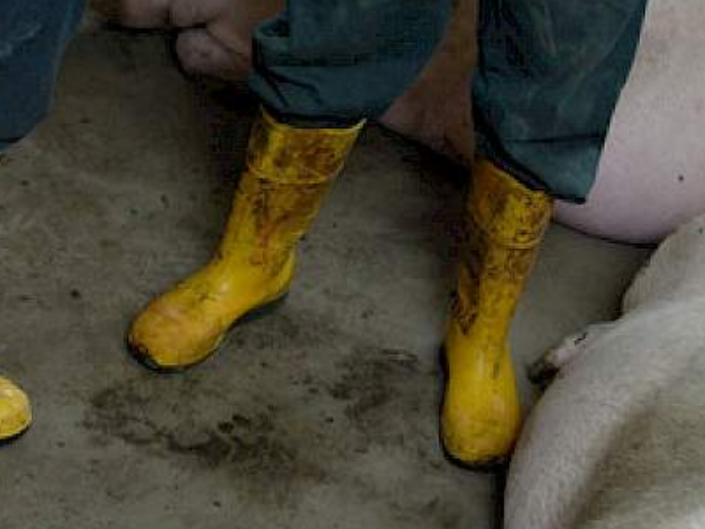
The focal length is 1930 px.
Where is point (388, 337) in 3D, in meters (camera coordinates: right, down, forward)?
(0.06, 0.13, 3.44)

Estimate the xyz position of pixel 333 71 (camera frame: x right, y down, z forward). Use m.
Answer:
(-0.03, -0.30, 2.99)

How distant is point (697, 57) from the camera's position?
3.72m

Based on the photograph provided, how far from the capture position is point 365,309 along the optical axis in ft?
11.5

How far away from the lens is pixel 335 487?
3.08 m

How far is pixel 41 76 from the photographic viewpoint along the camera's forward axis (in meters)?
2.53

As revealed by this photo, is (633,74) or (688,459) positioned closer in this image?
(688,459)

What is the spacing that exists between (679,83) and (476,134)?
76cm

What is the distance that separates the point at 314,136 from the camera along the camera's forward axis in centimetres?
310

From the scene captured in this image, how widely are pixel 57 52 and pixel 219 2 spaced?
1.50 m

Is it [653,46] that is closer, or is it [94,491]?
[94,491]

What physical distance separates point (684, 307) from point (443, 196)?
914 millimetres

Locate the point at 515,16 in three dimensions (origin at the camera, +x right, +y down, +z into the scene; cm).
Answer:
(24, -37, 285)

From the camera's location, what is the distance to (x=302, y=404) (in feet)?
10.6

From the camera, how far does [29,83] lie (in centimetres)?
253

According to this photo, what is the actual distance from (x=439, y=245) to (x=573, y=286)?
0.27 m

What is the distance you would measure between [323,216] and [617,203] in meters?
0.58

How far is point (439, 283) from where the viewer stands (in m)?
3.60

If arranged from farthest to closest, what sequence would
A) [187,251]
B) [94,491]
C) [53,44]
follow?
1. [187,251]
2. [94,491]
3. [53,44]

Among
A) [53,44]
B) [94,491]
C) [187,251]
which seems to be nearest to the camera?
[53,44]

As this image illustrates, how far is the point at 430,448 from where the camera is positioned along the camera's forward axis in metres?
3.21

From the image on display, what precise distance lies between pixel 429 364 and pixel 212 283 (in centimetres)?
42

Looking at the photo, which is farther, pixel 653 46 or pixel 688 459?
pixel 653 46
